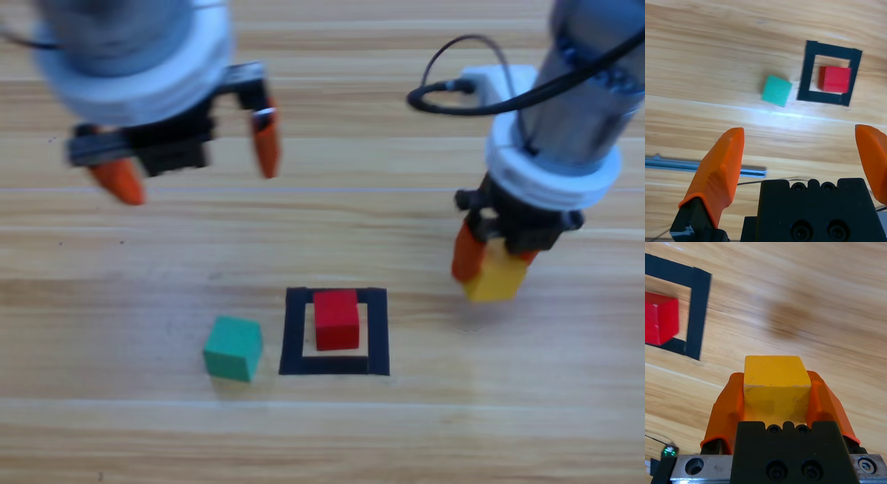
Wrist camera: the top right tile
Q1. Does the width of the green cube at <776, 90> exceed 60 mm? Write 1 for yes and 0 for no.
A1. 0

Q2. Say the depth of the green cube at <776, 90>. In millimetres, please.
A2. 312 mm

